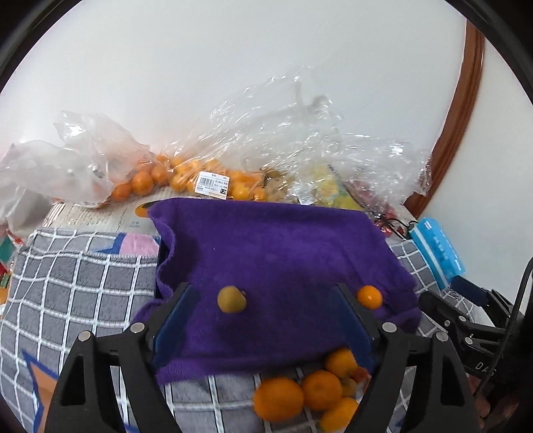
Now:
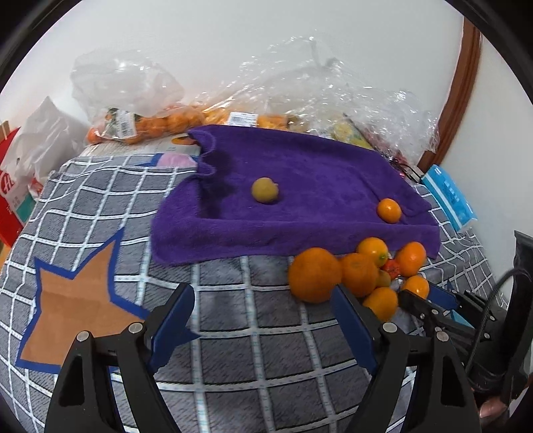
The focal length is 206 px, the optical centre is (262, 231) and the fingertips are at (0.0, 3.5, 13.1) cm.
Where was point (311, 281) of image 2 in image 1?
[273, 409]
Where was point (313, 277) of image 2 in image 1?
[275, 407]
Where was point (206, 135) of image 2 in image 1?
[167, 229]
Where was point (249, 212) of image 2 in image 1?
[215, 326]
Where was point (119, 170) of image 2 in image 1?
[82, 258]
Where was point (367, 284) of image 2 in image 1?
[328, 403]
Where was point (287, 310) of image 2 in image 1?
[252, 424]
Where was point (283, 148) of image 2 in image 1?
[257, 222]
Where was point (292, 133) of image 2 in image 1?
[268, 204]
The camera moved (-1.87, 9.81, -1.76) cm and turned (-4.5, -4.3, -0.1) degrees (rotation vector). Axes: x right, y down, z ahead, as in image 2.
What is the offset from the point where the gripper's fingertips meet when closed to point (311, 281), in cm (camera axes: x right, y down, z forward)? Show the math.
Match in image 1: (273, 409)
Lens distortion: too large to triangulate
Estimated depth: about 14.0 cm
Right of the camera = (x - centre x) * depth / focal length = (311 - 262) * 14.0 / 206 = 3.3 cm
Down from the camera = (y - centre y) * depth / focal length = (281 - 231) * 14.0 / 206 = 3.4 cm
From the fingertips = (right, down, depth) - fingertips = (3.3, 3.4, 14.0) - (0.0, 3.5, 13.1) = (3.3, -0.1, 0.9) cm
If I closed now, would that point be between the fingertips? maybe
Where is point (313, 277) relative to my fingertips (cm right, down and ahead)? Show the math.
Match in image 1: (275, 407)
Lens distortion: too large to triangulate
Estimated depth: about 14.0 cm
Right of the camera: about 3.6 cm
Down from the camera: about 3.3 cm
From the fingertips = (right, down, depth) - fingertips = (3.6, 3.3, 14.0) - (0.0, 3.5, 13.1) = (3.6, -0.2, 0.9) cm
If I closed now, would that point be between the fingertips? maybe
